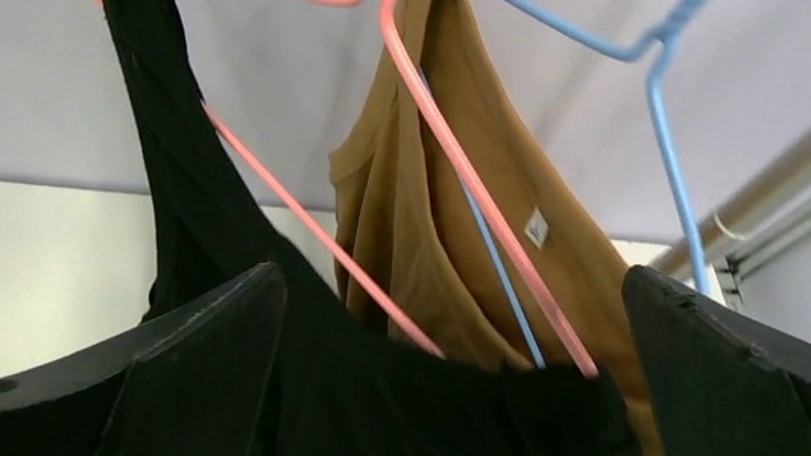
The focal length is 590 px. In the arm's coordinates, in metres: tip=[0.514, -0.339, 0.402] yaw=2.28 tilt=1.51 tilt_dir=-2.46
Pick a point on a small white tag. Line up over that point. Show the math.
Small white tag: pixel (536, 230)
Where the gripper would land: (338, 445)
Error right in the image ≈ 0.061 m
Error up in the image ≈ 0.076 m
Image right, in the arm's axes = (cos(yaw), sin(yaw)) = (cos(2.28), sin(2.28)) = (-0.651, 0.759)
Image up, in the arm's axes = (-sin(yaw), cos(yaw)) = (-0.759, -0.651)
Move = error right × image right + error up × image up = 0.061 × (-0.651, 0.759) + 0.076 × (-0.759, -0.651) = (-0.097, -0.003) m
Target = tip + move = (0.514, -0.339) + (-0.097, -0.003) = (0.417, -0.342) m
Length of the move = √((-0.097)² + (-0.003)²) = 0.097 m
Already lined up (within 0.02 m)? 0.097 ≥ 0.02, so no
